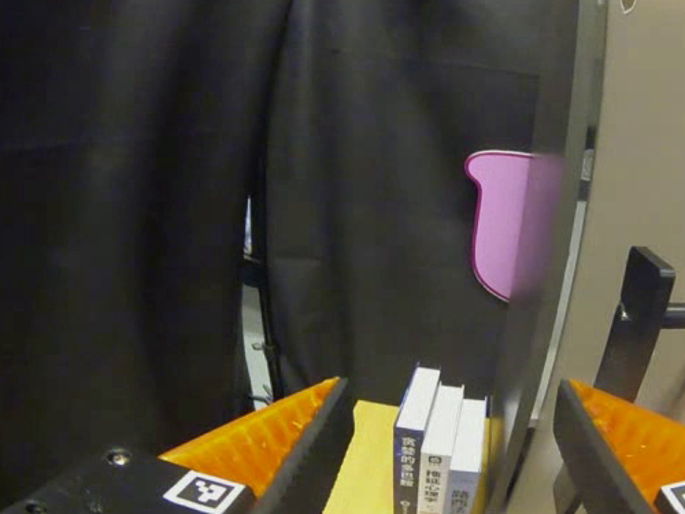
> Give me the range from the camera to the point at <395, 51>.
23.9 in.
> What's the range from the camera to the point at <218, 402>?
26.3 in.
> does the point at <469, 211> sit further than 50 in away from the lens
No.
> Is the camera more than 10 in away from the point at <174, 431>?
Yes.
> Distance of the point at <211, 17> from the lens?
18.0 in.
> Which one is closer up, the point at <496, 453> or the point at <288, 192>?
The point at <496, 453>.
